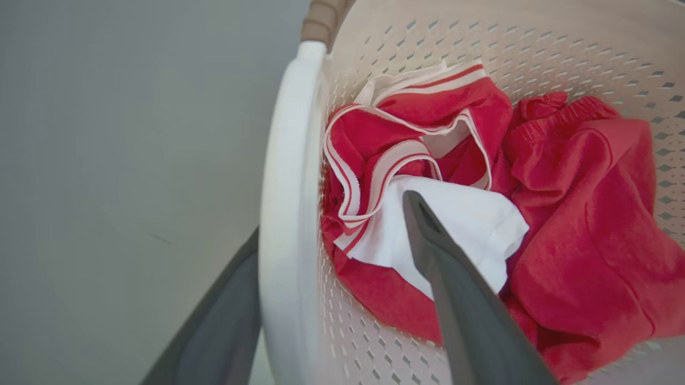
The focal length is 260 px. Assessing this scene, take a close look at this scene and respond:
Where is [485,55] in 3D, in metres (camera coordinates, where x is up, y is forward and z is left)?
(0.078, 0.155, -0.087)

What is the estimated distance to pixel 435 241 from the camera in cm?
7.4

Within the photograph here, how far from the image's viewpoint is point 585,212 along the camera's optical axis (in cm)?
15.0

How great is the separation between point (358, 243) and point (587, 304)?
13.8 centimetres

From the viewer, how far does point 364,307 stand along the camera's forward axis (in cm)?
16.7

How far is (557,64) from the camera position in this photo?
0.162 meters

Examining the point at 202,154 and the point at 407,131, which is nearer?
the point at 407,131

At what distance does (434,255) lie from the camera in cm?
7.2

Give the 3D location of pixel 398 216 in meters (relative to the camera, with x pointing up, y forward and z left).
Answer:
(-0.019, 0.149, -0.033)

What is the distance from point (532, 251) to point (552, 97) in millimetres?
108

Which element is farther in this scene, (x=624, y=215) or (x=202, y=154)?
(x=202, y=154)

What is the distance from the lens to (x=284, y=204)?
0.061 metres

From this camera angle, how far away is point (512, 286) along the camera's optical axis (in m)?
0.165

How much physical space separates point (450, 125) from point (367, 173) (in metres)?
0.061

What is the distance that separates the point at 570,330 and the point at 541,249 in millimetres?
47

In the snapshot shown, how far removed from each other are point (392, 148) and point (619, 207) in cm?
13.8

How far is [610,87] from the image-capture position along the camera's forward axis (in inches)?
6.60

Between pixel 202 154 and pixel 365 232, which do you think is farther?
pixel 202 154

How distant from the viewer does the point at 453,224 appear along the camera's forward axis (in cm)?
15.1

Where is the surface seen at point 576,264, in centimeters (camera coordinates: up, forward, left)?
(-4.9, 15.0, -14.1)
